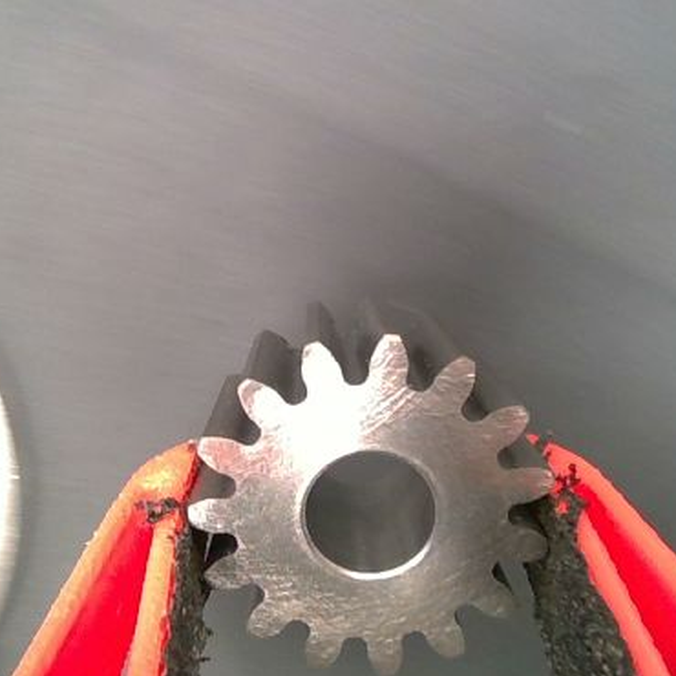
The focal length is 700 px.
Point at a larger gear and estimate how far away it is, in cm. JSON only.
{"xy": [351, 598], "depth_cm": 7.9}
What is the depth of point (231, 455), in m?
0.076
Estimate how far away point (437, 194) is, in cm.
13.8
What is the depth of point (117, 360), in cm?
14.2
